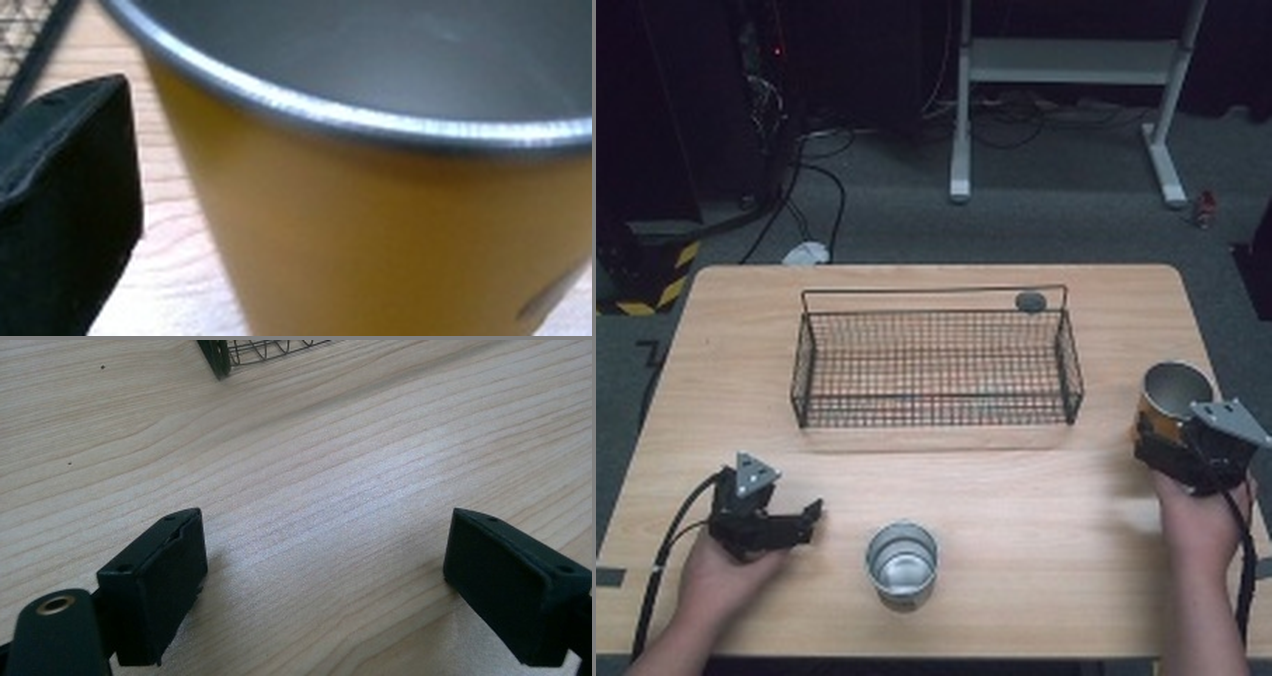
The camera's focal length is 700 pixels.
how far apart the yellow cup at pixel (413, 283) and pixel (222, 331)
Round it.
=> about 9 centimeters
which one closer to camera, pixel (222, 331) or the yellow cup at pixel (413, 283)?
=> the yellow cup at pixel (413, 283)
What's the spatial distance between pixel (459, 184) and pixel (155, 302)? Round it.
=> about 12 centimeters
Pixel (155, 302) vs pixel (267, 241): is the first one farther from the camera? Write 1 for yes and 0 for no.
=> 1
Is it the case that pixel (58, 23) lies farther from the camera than pixel (459, 184)? Write 1 for yes and 0 for no.
=> 1
How far is pixel (334, 248) from me, looking through this camera? Round it.
=> about 8 centimeters
What is the Euclidean distance between pixel (58, 23) and pixel (372, 257)? Round it.
=> about 19 centimeters
